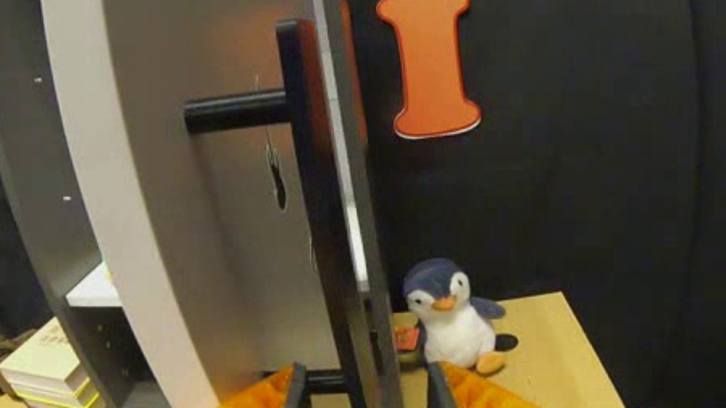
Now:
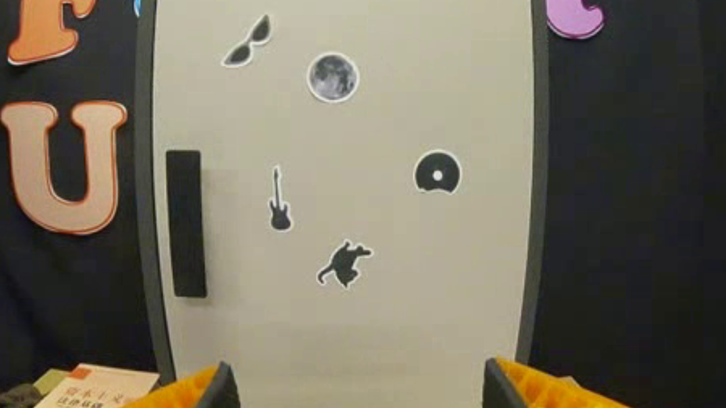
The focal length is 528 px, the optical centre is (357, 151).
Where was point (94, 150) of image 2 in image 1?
hidden
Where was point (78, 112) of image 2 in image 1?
hidden
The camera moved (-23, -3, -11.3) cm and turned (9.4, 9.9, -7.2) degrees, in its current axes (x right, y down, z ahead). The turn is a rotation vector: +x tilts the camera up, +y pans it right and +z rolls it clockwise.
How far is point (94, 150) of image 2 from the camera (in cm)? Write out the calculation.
Same point in image 1: hidden, so can't triangulate
Estimated depth: about 93.6 cm
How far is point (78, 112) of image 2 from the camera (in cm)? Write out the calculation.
Same point in image 1: hidden, so can't triangulate
Estimated depth: about 93.0 cm
